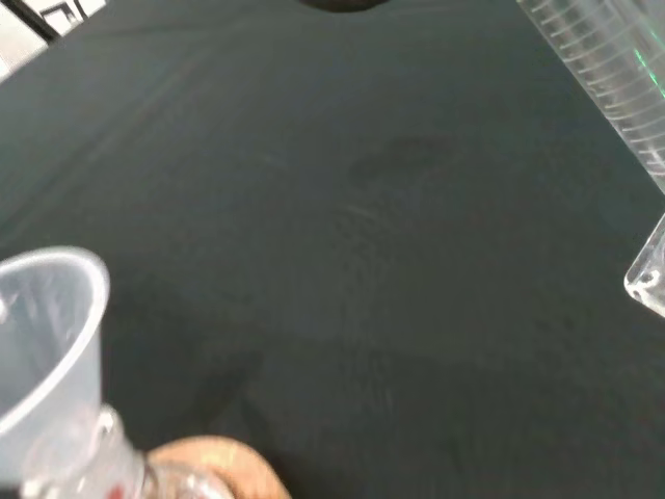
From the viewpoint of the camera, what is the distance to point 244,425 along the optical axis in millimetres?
274

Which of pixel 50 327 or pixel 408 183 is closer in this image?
pixel 50 327

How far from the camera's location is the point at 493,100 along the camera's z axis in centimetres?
41.1

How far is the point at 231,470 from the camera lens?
221 millimetres

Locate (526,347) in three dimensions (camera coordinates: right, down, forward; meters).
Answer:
(0.080, 0.041, 0.266)

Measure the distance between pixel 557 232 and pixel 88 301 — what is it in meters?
0.23

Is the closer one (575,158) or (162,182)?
(575,158)

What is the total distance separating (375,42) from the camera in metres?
0.52

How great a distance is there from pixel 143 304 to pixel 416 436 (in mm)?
177

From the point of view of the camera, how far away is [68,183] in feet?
1.57

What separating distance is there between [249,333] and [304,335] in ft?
0.10

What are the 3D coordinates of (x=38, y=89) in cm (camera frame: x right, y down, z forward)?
(-29.7, -16.1, 64.3)

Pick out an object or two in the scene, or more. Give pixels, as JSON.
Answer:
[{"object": "ribbed cylinder wall", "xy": [613, 73]}]

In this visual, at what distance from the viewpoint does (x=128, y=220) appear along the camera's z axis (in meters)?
0.42

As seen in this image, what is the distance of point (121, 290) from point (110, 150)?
0.18m

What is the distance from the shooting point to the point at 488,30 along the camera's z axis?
48.3cm

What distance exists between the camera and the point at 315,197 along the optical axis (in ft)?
1.26

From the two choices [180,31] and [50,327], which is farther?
[180,31]
